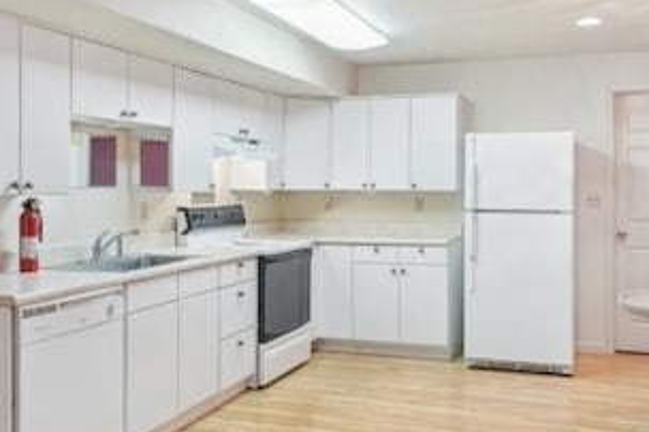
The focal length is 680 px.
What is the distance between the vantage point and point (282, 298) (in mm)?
4705

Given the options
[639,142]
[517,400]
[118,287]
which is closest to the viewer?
[118,287]

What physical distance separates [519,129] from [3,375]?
4.15m

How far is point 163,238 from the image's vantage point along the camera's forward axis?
4.54 m

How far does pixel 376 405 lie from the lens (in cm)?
412

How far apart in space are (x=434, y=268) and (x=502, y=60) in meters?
1.83

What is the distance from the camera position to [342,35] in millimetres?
4288

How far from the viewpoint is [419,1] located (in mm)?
3760

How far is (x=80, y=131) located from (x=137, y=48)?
0.54 m

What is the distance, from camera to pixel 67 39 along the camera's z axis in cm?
334

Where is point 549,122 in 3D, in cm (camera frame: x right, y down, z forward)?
(183, -76, 534)

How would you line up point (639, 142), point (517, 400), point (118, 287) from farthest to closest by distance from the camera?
point (639, 142)
point (517, 400)
point (118, 287)

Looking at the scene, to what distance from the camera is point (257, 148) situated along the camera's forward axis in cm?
518

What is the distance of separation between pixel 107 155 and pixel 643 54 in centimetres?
397

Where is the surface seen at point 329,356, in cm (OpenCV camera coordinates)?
(6, 108, 530)

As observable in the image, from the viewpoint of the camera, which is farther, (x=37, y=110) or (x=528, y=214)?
(x=528, y=214)

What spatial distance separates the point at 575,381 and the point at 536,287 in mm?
675

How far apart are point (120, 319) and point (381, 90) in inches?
136

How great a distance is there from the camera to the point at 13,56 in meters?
3.06

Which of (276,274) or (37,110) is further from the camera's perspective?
(276,274)

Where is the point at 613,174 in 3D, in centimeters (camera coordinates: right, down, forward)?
(229, -33, 518)

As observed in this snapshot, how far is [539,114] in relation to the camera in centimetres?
538

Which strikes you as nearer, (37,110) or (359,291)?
(37,110)
